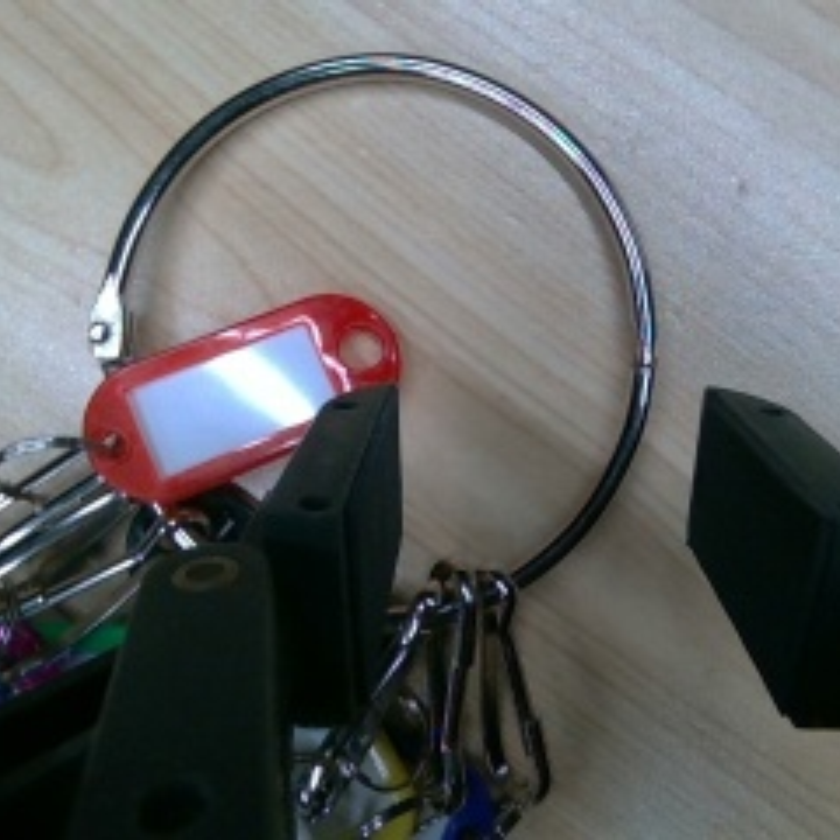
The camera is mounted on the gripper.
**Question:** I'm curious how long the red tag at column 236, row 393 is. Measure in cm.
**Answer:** 4.6

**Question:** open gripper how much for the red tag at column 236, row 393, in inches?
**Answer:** 0.8

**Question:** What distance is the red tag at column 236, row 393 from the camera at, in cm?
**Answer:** 11.2

